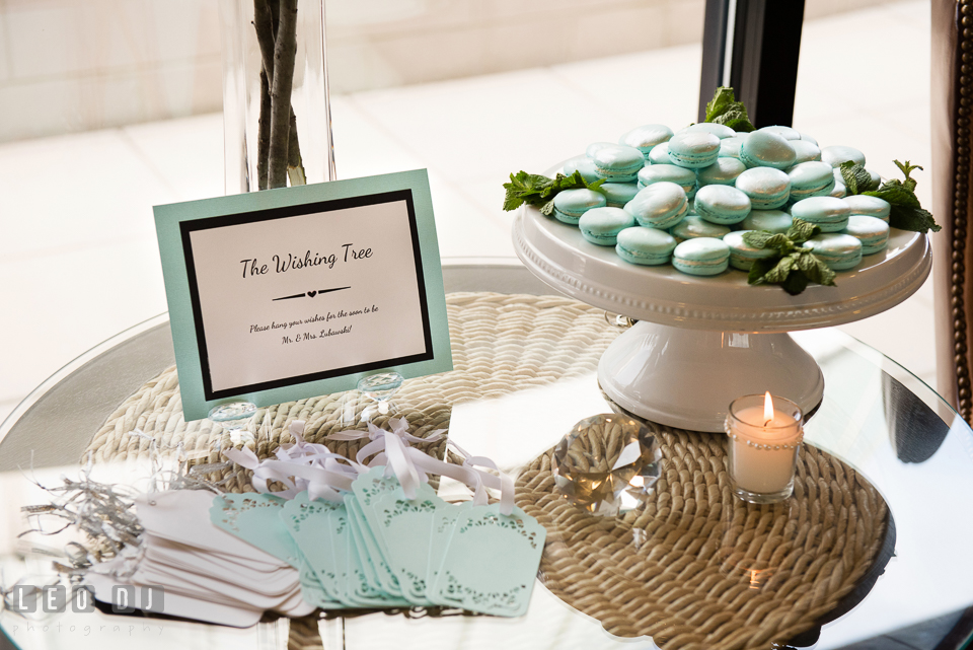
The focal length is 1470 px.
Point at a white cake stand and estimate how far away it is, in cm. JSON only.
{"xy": [710, 321], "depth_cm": 97.4}
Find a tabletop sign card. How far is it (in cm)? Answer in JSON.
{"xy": [302, 290], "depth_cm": 107.3}
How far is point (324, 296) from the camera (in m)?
1.079
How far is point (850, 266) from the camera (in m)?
0.989
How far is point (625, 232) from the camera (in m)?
0.996
